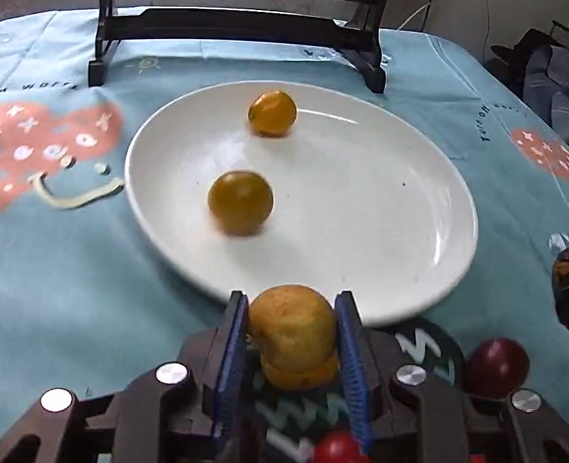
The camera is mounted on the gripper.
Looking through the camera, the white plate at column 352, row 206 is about 289 mm away.
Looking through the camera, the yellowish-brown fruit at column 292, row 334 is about 106 mm away.
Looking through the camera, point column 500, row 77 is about 1159 mm away.
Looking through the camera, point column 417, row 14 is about 1002 mm away.
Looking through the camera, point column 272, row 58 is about 465 mm away.
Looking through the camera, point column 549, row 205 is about 334 mm away.
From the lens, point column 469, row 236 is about 246 mm away.
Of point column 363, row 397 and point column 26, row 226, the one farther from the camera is point column 26, row 226.
